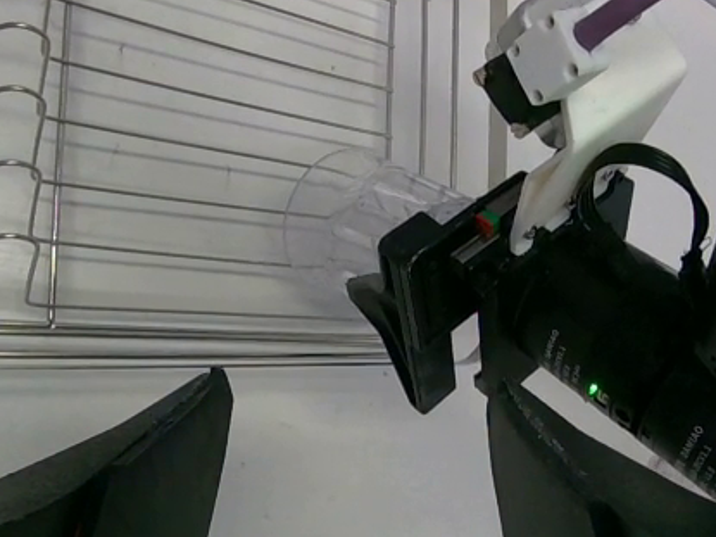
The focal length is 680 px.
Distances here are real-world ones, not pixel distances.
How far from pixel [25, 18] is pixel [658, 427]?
~36 centimetres
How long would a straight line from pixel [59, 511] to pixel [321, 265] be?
~36 centimetres
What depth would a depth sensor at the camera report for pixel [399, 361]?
~30 centimetres
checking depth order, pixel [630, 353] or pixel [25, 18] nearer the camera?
Pixel [630, 353]
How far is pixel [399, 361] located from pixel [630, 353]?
~11 centimetres
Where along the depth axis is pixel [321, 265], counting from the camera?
~44 centimetres
